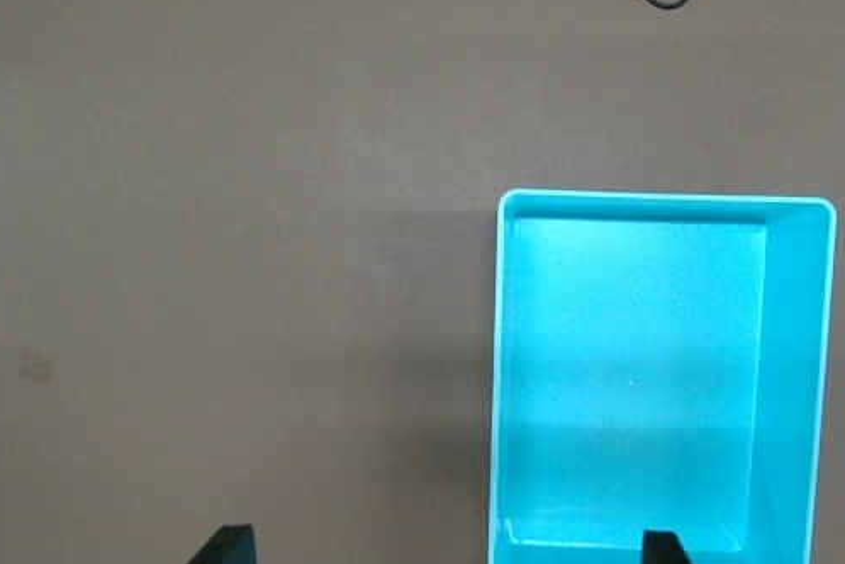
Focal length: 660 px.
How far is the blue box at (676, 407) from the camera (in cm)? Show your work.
Physical size: about 25.6 cm
Edge pixels: (494, 402), (820, 411)
Size in the image = sqrt((820 - 494)^2 + (411 - 402)^2) = 326 px
Depth = focal length * physical size / size in the image = 660 * 25.6 / 326 = 51.8 cm
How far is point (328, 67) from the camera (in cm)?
56.1
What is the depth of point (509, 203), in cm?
49.1
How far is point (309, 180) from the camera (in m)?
0.57
